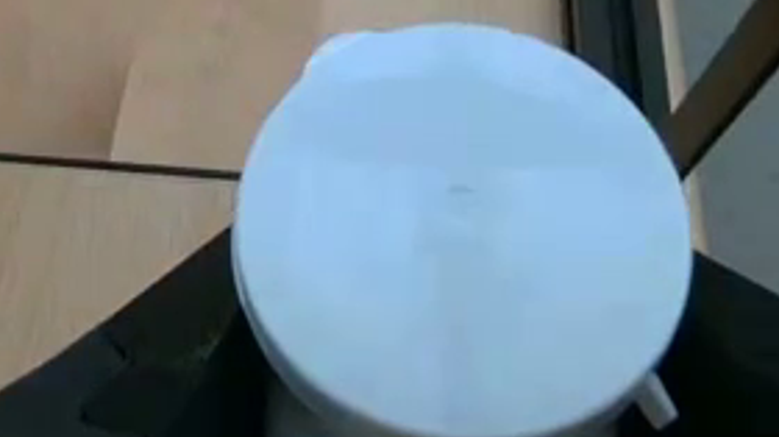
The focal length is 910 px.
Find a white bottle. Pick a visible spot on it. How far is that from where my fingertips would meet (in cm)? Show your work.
Where the fingertips would meet: pixel (426, 250), depth ≈ 10.9 cm
White bottle: pixel (466, 246), depth ≈ 7.4 cm
Forward = object depth - fingertip depth = 7.4 - 10.9 = -3.5 cm
Right of the fingertips ≈ 0.0 cm
Down from the fingertips ≈ -0.6 cm
Total distance = sqrt(forward^2 + right^2 + down^2) = sqrt((-3.5)^2 + 0.0^2 + (-0.6)^2) = 3.6 cm
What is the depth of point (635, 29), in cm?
20.7
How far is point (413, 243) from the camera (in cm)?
7.5
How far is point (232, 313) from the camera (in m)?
0.08
